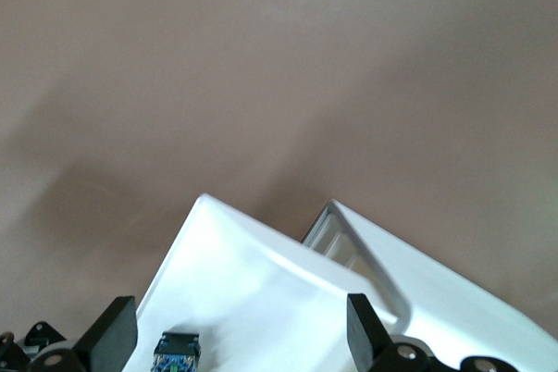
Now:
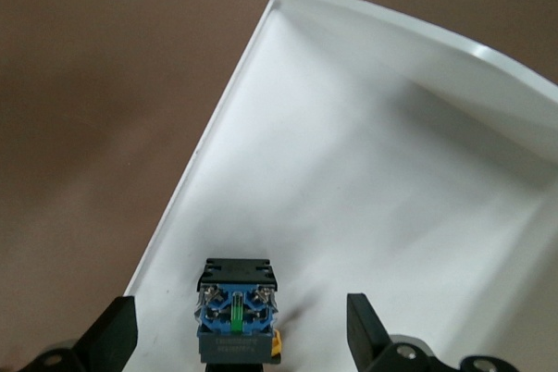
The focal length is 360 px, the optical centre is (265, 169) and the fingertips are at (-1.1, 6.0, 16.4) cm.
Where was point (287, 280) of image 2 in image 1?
[211, 346]
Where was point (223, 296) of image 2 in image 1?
[166, 360]
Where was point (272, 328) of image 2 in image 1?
out of view
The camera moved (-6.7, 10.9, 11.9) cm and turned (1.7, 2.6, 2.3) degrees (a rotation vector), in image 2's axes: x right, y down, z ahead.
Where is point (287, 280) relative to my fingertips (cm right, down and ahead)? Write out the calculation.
Match in image 1: (211, 346)
Lens distortion: small
With the camera's turn undone = (211, 346) rotated by (-1.7, -2.6, -2.3) degrees = (201, 363)
Disparity in x = 201 - 287 = -86 px
Pixels from centre = 201 - 265 = -64 px
Depth = (focal length · move right - pixels from centre · move ahead) / disparity = (360 · (-6.7) - (-64) · 11.9) / (-86) = (-2412 - (-761.6)) / (-86) = -1650.4 / (-86) = 19.2 cm
Right of the camera = (x - centre x) · depth / focal length = (287 - 265) · 19.2 / 360 = 1.2 cm
Down from the camera = (y - centre y) · depth / focal length = (280 - 169) · 19.2 / 360 = 5.9 cm
From the fingertips = (right, down, depth) - fingertips = (1.2, 5.9, 19.2) - (-1.1, 6.0, 16.4) = (2.3, -0.1, 2.8) cm
Between the fingers? no
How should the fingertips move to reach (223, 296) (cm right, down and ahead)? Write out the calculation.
Match in image 1: (166, 360)
Lens distortion: small
With the camera's turn undone = (166, 360) rotated by (-1.7, -2.6, -2.3) degrees = (155, 381)
Disparity in y = 381 - 296 = 85 px
Pixels from centre = 381 - 169 = 212 px
Depth = (focal length · move down - pixels from centre · move ahead) / disparity = (360 · 10.9 - 212 · 11.9) / 85 = (3924 - 2522.8) / 85 = 1401.2 / 85 = 16.5 cm
Right of the camera = (x - centre x) · depth / focal length = (223 - 265) · 16.5 / 360 = -1.9 cm
Down from the camera = (y - centre y) · depth / focal length = (296 - 169) · 16.5 / 360 = 5.8 cm
From the fingertips = (right, down, depth) - fingertips = (-1.9, 5.8, 16.5) - (-1.1, 6.0, 16.4) = (-0.8, -0.2, 0.1) cm
Between the fingers? yes
